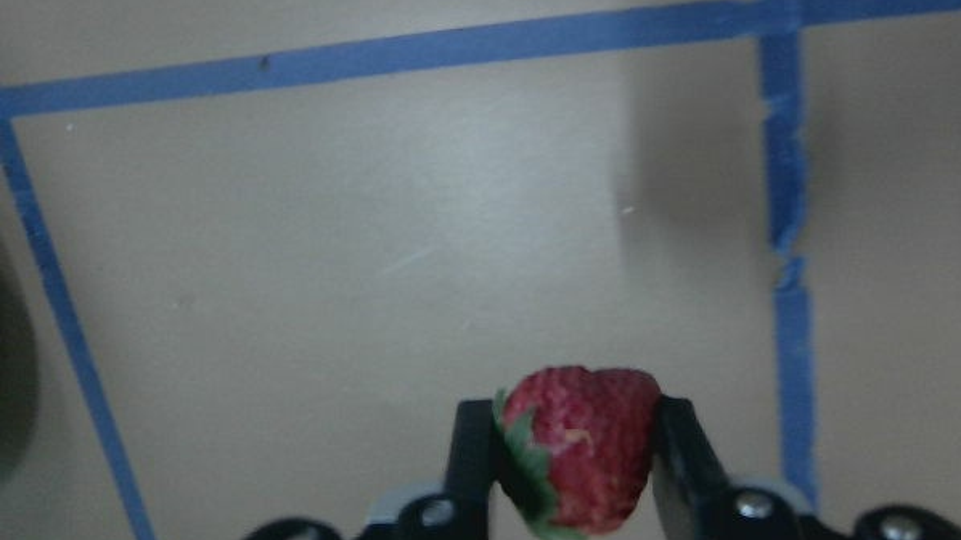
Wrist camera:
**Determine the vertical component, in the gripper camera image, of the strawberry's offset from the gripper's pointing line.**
0.013 metres up

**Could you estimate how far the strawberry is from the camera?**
about 0.141 metres

